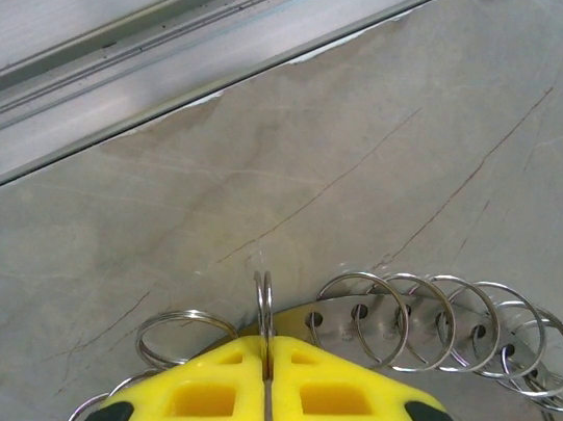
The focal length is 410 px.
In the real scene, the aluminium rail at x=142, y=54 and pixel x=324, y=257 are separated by 6 centimetres, point to point.
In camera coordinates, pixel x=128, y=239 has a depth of 9 centimetres.
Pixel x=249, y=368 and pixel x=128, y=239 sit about 4 centimetres from each other.
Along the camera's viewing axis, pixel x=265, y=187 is 9 centimetres out.
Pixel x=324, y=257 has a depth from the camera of 10 centimetres.
